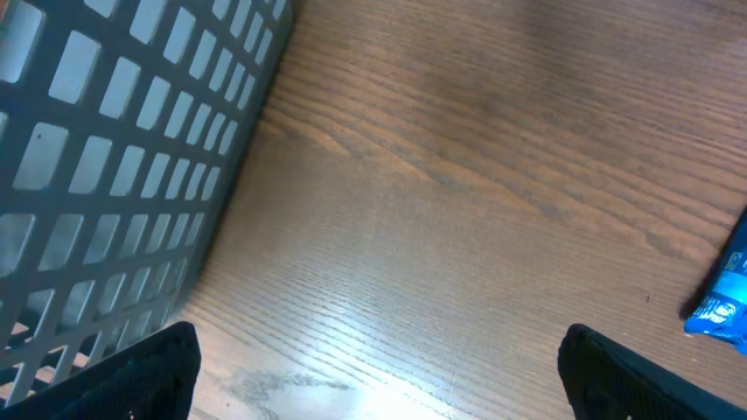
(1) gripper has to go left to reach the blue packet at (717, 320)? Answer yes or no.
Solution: no
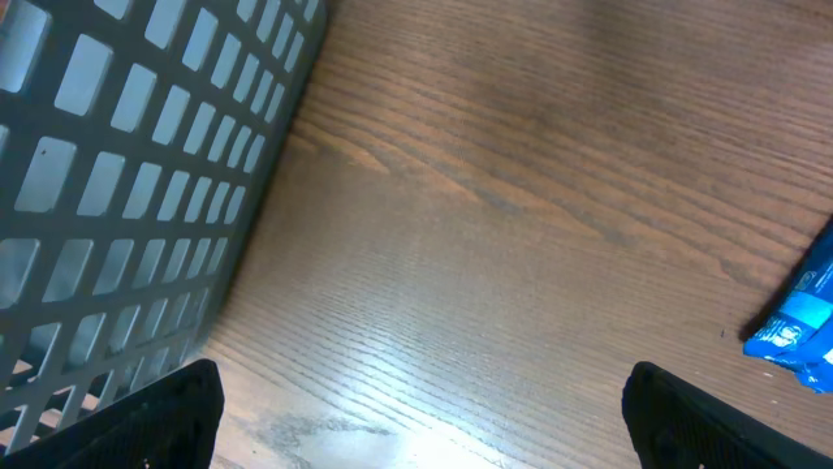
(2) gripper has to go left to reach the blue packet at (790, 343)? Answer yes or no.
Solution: no
